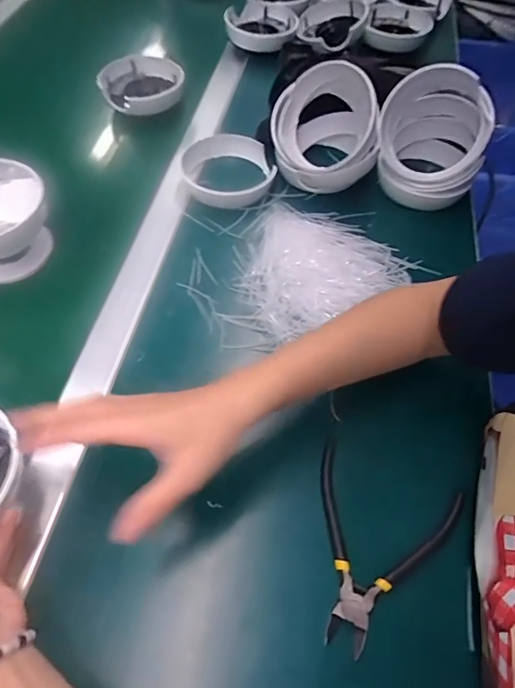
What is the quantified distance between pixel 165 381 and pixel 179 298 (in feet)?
0.300

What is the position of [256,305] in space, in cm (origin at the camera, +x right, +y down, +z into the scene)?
(-0.1, -4.0, 47.7)

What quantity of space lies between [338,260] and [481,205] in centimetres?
53.0

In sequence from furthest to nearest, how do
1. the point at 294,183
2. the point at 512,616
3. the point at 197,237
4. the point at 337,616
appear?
the point at 294,183 > the point at 197,237 > the point at 337,616 > the point at 512,616

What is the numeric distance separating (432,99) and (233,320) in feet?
1.201

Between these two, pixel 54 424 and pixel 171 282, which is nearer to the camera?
pixel 54 424

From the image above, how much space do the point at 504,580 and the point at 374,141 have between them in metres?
0.460

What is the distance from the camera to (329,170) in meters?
0.538

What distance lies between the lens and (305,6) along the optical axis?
0.789 m

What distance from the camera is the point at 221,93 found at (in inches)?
32.99

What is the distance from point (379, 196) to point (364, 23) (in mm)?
333

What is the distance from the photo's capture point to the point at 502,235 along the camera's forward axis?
88.5 cm

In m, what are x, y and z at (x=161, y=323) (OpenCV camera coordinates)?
(-0.096, -0.021, 0.457)

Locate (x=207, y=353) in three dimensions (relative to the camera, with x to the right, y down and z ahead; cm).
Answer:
(-4.9, 0.9, 45.0)

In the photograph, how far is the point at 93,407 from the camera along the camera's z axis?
0.985ft

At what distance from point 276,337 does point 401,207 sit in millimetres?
254

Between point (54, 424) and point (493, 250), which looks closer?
point (54, 424)

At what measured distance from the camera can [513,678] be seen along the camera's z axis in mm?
235

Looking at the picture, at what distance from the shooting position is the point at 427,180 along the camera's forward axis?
53.5cm

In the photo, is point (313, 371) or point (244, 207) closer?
point (313, 371)

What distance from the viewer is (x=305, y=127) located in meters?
0.609

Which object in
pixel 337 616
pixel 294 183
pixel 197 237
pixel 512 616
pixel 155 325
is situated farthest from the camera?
pixel 294 183

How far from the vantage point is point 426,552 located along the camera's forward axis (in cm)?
34.9
